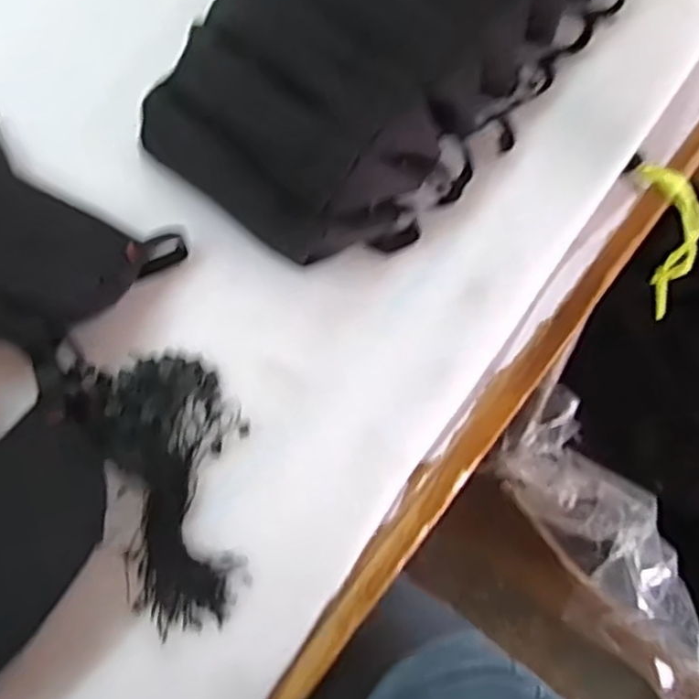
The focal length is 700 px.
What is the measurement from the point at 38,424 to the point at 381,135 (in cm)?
27.9

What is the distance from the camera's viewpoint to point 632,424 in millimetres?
872

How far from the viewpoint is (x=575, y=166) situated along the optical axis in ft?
1.697

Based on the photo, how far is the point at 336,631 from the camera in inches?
17.21

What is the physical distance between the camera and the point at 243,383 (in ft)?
1.517

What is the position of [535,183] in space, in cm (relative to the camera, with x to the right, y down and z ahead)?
(12.7, -11.7, 51.5)

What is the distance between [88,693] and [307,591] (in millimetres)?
146

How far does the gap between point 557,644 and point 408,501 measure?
2.717ft

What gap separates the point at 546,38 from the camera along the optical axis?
51.8cm

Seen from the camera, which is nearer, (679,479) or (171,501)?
(171,501)

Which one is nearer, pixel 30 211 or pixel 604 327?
pixel 30 211

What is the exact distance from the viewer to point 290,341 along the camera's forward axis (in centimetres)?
47.7

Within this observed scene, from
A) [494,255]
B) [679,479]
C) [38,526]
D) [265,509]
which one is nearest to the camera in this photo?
[38,526]

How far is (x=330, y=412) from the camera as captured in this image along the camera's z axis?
1.548 ft

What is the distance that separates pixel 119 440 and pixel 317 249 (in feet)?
0.608

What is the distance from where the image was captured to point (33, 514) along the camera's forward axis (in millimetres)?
401

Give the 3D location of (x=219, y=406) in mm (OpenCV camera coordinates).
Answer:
(-89, 38, 453)

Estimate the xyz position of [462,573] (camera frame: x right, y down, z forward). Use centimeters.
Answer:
(17.5, 36.7, 117.4)

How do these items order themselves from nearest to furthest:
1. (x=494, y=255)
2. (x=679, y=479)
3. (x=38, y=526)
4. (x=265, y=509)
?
(x=38, y=526) < (x=265, y=509) < (x=494, y=255) < (x=679, y=479)

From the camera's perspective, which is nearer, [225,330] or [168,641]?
[168,641]

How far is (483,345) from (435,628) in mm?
231

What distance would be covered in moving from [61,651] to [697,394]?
0.759m

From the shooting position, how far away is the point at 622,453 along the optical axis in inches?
34.62
